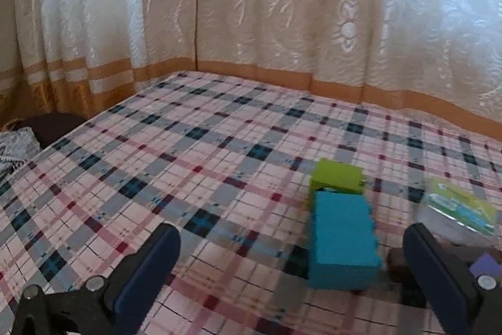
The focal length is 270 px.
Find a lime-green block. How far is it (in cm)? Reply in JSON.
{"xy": [338, 176], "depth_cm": 20.8}
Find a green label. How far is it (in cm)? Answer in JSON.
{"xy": [459, 211], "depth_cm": 18.6}
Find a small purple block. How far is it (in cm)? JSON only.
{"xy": [487, 266], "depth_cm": 12.6}
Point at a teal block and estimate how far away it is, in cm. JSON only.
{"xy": [342, 240], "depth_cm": 15.5}
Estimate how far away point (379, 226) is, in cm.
20.4
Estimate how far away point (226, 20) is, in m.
0.407
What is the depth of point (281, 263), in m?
0.173
